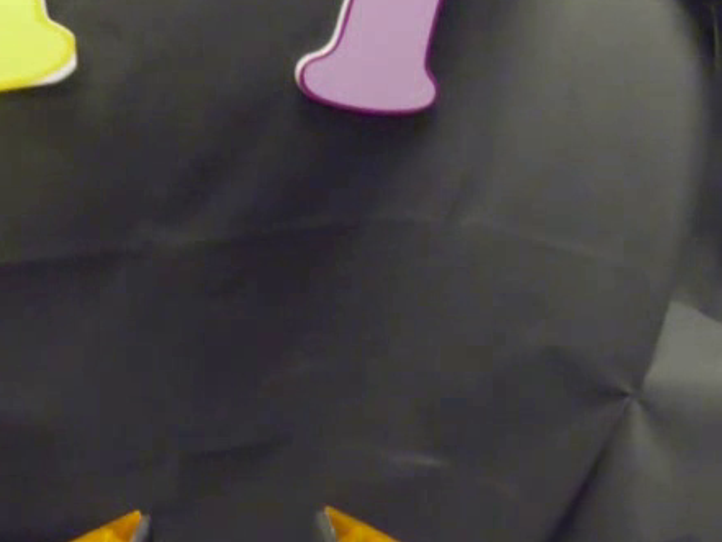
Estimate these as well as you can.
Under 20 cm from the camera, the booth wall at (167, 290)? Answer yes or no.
No

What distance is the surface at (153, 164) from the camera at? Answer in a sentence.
I'd say 39.7 cm.

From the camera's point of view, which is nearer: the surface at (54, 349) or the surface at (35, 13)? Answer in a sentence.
The surface at (35, 13) sits closer.

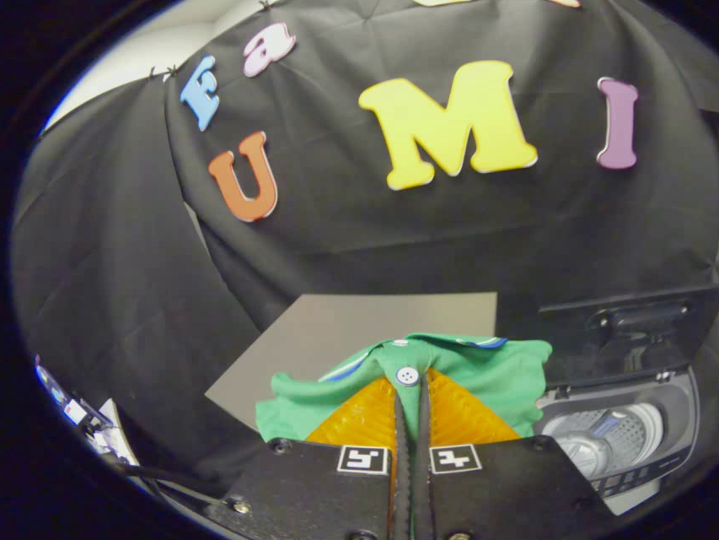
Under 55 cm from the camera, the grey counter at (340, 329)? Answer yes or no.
Yes

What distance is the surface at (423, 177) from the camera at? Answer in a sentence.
I'd say 58.2 cm.

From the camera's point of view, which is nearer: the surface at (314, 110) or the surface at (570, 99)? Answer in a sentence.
The surface at (570, 99) sits closer.

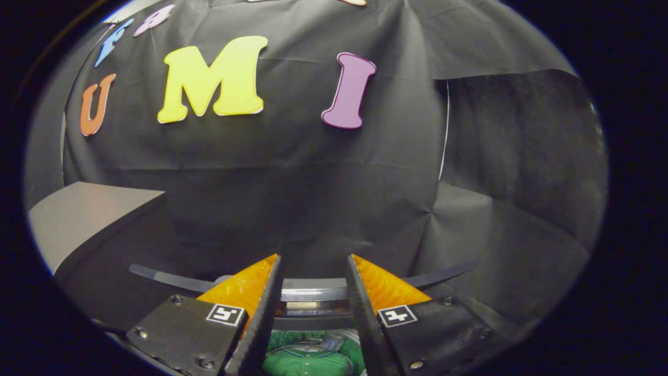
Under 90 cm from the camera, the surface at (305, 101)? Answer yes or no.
Yes

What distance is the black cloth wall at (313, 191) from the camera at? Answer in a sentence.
I'd say 54.9 cm.

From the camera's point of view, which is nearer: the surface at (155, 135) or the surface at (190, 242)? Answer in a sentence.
The surface at (155, 135) sits closer.

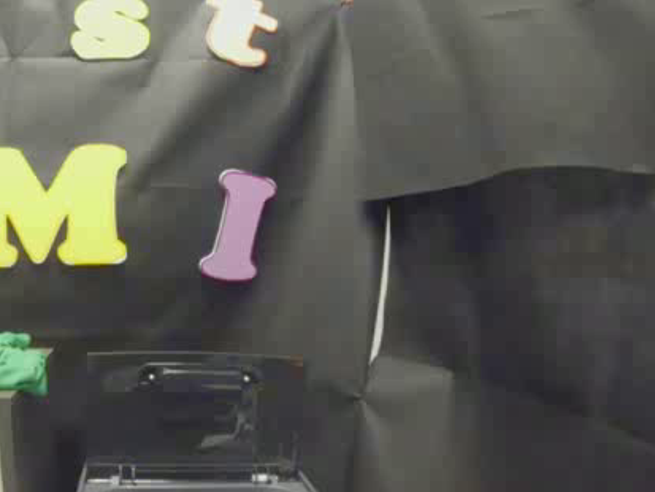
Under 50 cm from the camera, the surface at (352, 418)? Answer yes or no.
No

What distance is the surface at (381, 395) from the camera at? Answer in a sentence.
I'd say 108.6 cm.

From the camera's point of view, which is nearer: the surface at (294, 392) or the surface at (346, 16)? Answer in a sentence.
The surface at (294, 392) sits closer.

